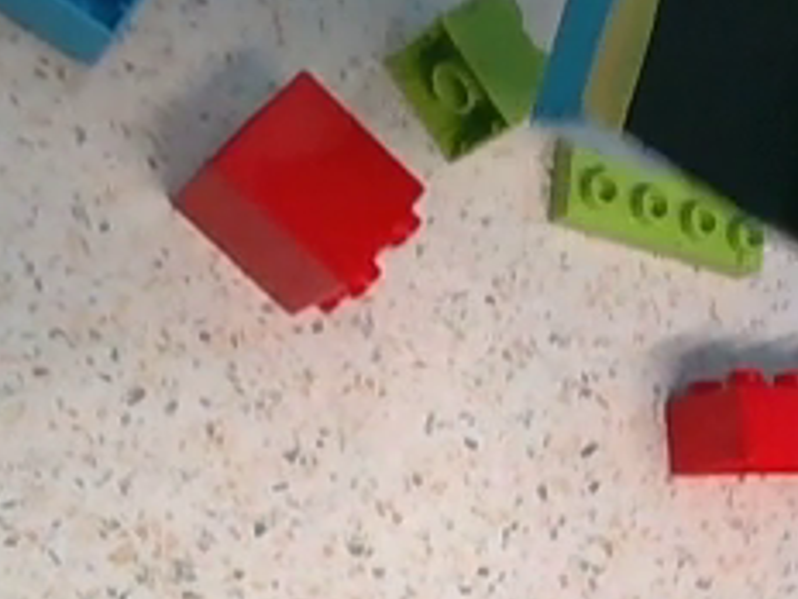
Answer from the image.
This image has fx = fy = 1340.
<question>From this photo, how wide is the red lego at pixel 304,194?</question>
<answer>To fit around the red lego at pixel 304,194, the fingers should spread 41 millimetres.</answer>
